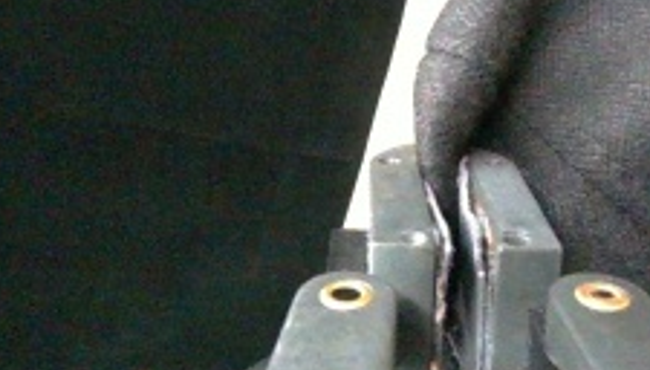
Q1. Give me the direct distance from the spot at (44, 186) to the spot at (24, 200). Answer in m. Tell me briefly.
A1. The spot at (44, 186) and the spot at (24, 200) are 0.040 metres apart.

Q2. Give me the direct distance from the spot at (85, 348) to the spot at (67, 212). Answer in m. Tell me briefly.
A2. The spot at (85, 348) and the spot at (67, 212) are 0.299 metres apart.

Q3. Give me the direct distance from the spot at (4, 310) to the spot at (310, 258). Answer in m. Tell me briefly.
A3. The spot at (4, 310) and the spot at (310, 258) are 0.603 metres apart.

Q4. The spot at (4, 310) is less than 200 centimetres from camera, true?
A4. yes

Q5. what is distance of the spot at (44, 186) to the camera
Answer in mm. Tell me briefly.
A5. From the lens, the spot at (44, 186) is about 1152 millimetres away.

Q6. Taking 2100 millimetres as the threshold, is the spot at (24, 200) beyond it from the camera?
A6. no

